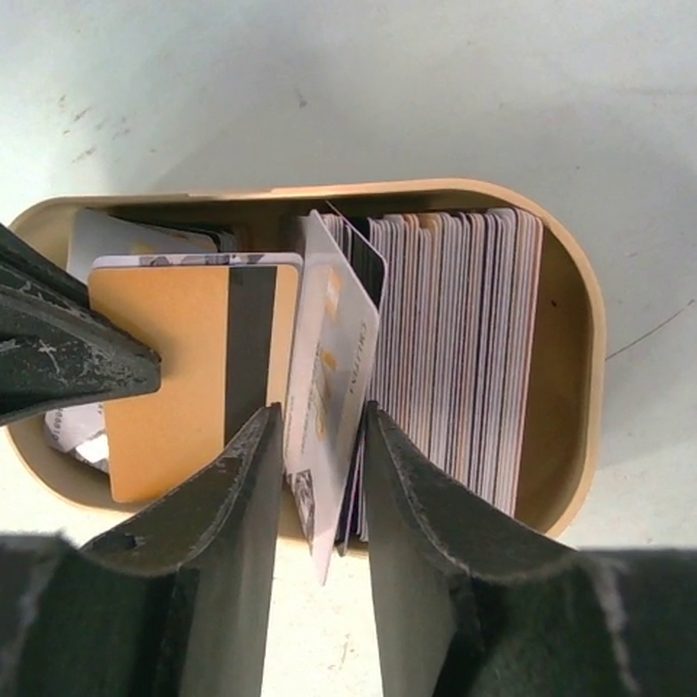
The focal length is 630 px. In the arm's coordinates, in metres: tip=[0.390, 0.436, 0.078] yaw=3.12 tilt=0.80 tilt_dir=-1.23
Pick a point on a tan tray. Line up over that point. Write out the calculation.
Tan tray: at (568, 341)
Going straight down, the gripper lands at: (321, 419)
Error right in the picture: about 0.055 m
Error up in the picture: about 0.018 m
Picture right, in the arm's axes = (cos(yaw), sin(yaw)) = (cos(3.12), sin(3.12)) = (-1.000, 0.022)
Picture up, in the arm's axes = (-sin(yaw), cos(yaw)) = (-0.022, -1.000)
Move = error right * picture right + error up * picture up = 0.055 * (-1.000, 0.022) + 0.018 * (-0.022, -1.000) = (-0.055, -0.017) m
Target = tip + move = (0.390, 0.436) + (-0.055, -0.017) = (0.335, 0.419) m
Distance to move = sqrt((-0.055)^2 + (-0.017)^2) = 0.058 m
Lined up already (within 0.02 m)? 0.058 >= 0.02, so no
